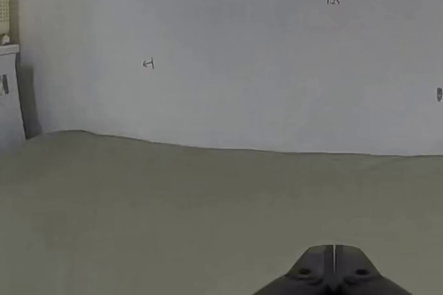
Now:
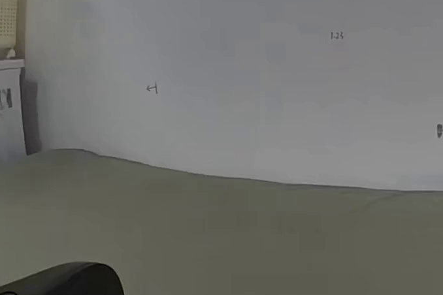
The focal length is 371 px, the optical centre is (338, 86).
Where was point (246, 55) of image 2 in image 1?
[241, 25]
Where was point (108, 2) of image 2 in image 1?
out of view
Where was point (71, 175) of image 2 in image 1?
[72, 156]
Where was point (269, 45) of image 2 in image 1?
[265, 14]
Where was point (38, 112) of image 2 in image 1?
[36, 97]
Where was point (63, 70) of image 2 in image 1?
[59, 52]
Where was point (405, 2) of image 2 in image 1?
out of view
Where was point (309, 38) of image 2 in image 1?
[305, 5]
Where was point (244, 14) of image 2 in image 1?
out of view
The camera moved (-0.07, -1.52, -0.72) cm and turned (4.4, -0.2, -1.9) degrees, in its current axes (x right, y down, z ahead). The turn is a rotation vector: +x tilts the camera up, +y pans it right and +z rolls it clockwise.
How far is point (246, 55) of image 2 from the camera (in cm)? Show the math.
In image 1: (241, 25)
Lens distortion: small
Without the rotation = (241, 25) rotated by (-4.4, 0.2, 1.9) degrees = (245, 51)
Disparity in y = 51 - 55 = -4 px, too small to triangulate
Estimated depth ≈ 114.8 cm
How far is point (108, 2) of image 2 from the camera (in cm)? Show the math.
In image 1: out of view, so can't triangulate
Estimated depth ≈ 117.1 cm
